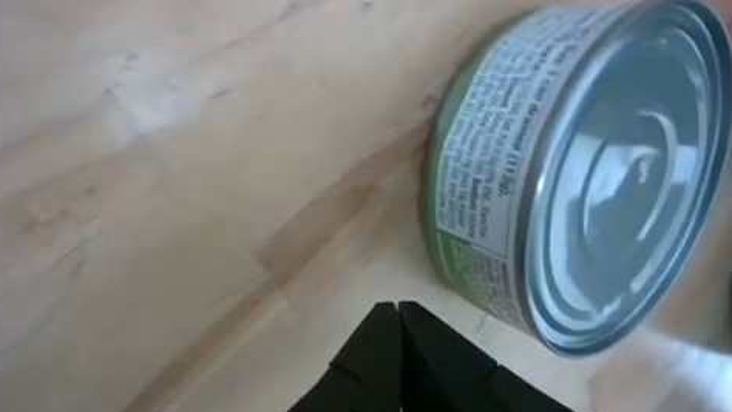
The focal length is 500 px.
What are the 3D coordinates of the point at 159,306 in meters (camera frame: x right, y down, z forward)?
(-0.039, 0.019, 0.092)

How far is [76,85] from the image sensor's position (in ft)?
0.246

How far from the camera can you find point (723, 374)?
33.0cm

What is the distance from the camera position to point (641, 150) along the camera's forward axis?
4.58 inches

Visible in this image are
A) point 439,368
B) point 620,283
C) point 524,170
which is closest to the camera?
point 439,368

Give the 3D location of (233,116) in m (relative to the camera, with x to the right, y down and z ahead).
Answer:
(-0.024, -0.016, 0.091)

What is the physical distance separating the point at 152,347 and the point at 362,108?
0.209 feet

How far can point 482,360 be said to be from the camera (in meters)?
0.077

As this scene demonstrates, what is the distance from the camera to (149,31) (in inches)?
3.12

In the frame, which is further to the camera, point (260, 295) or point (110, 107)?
point (260, 295)

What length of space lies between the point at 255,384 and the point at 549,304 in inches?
2.61

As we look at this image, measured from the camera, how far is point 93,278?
0.083m

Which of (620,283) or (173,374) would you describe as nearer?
(173,374)

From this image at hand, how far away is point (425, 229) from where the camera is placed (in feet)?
0.403

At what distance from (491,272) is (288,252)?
43 millimetres

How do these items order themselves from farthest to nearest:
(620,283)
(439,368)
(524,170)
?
1. (620,283)
2. (524,170)
3. (439,368)

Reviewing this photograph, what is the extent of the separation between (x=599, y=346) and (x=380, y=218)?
2.51 inches

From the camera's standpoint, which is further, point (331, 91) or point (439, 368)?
point (331, 91)

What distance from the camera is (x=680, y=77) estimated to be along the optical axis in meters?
0.117

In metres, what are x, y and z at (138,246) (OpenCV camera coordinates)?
(-0.040, 0.007, 0.086)

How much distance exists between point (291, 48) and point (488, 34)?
54mm

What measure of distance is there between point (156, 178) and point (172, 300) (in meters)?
0.024

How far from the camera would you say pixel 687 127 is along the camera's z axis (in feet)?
0.412
